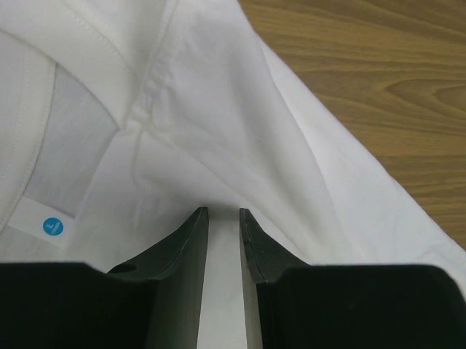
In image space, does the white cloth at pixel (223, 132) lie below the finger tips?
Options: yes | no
no
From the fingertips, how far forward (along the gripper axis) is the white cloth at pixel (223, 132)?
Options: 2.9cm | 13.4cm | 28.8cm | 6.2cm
2.9cm
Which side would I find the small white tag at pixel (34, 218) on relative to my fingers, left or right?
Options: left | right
left
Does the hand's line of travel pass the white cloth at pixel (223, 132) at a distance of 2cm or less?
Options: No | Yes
No
